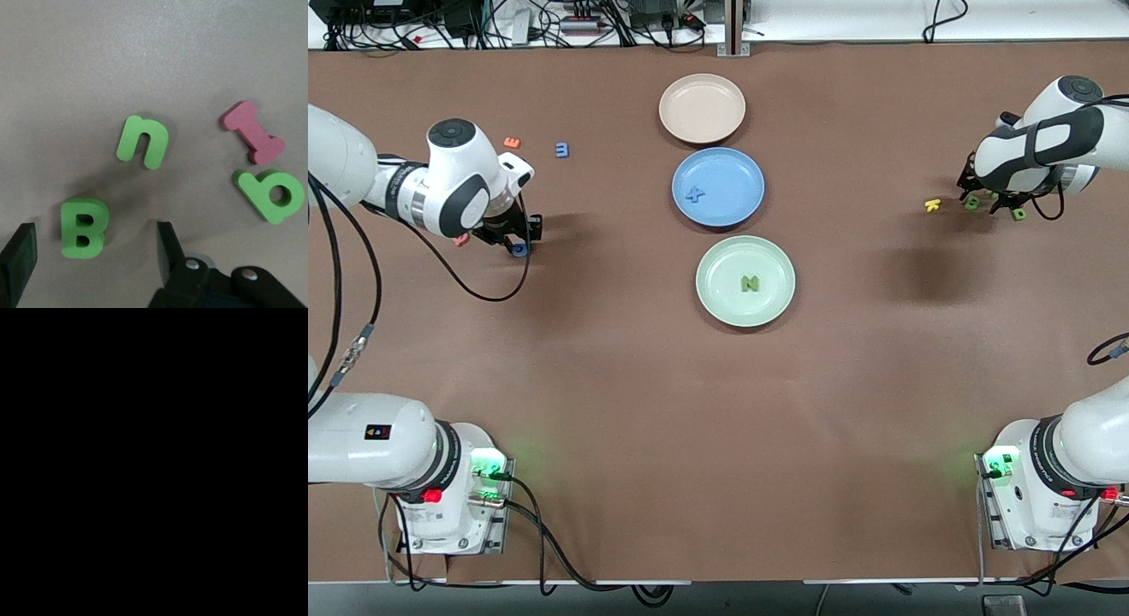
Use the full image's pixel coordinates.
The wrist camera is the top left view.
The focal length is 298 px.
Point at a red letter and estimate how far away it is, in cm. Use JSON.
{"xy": [253, 132], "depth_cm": 14.5}
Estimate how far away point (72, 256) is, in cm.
15.7
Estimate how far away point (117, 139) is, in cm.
15.5
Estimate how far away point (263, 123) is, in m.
0.151
